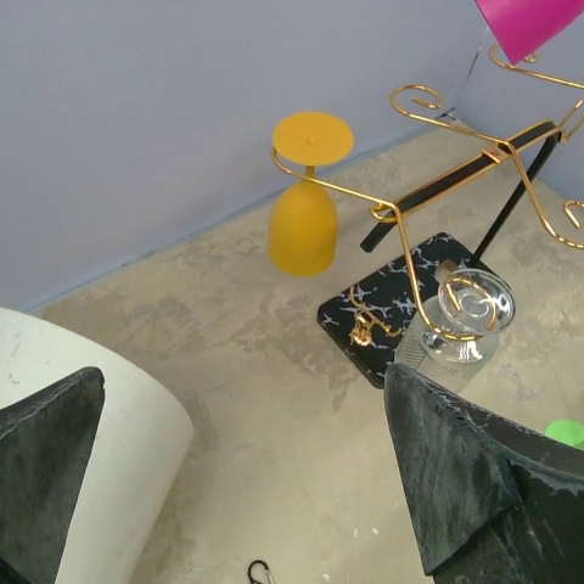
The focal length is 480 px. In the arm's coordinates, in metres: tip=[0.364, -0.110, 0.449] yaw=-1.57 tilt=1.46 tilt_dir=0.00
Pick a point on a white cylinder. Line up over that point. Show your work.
White cylinder: at (1, 355)
Where the gripper would land: (247, 559)
Gap right in the picture ≈ -0.180 m
Gap up in the picture ≈ 0.100 m
Picture right, in the arm's axes = (cos(yaw), sin(yaw)) = (cos(-1.57), sin(-1.57)) = (0.001, -1.000)
Picture up, in the arm's axes = (-sin(yaw), cos(yaw)) = (1.000, 0.001)
Move = gap right × picture right + gap up × picture up = -0.180 × (0.001, -1.000) + 0.100 × (1.000, 0.001) = (0.100, 0.180) m
Goal = tip + move = (0.364, -0.110) + (0.100, 0.180) = (0.464, 0.070) m
Distance to move = √(0.100² + 0.180²) = 0.206 m
Lined up before moving (within 0.02 m)? 0.206 ≥ 0.02, so no
